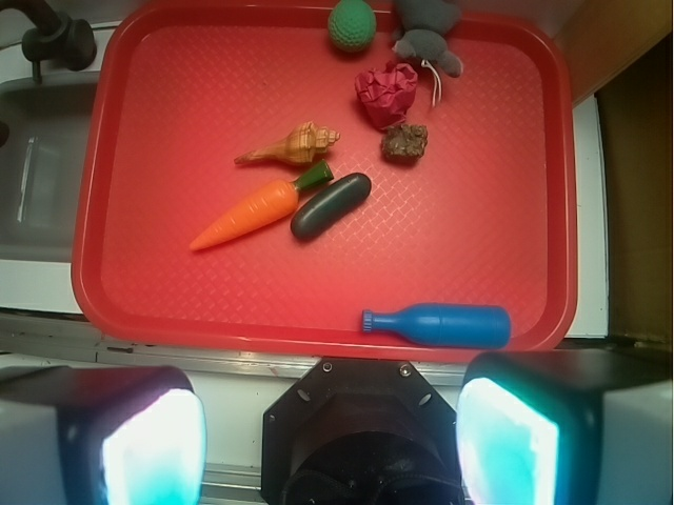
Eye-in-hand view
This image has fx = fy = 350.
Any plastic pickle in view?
Yes.
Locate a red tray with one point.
(548, 189)
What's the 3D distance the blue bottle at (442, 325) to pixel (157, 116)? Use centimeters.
29.4
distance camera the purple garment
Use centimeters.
Not found.
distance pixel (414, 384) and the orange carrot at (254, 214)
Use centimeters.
17.5
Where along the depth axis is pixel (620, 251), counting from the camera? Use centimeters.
27.7
